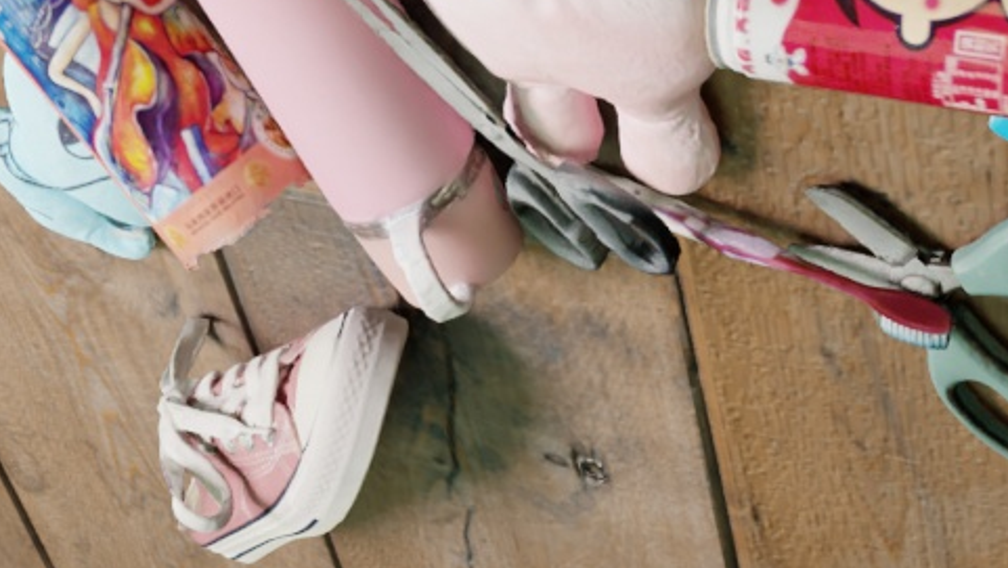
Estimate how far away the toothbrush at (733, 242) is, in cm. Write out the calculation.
Edges: (545, 174), (950, 333)
Actual size across the view ≈ 16.6 cm
Apparent size = √((950 − 545)² + (333 − 174)²) = 435 px
Focal length ≈ 1920 px
Distance = focal length × actual size ÷ apparent size = 1920 × 16.6 ÷ 435 = 73.3 cm
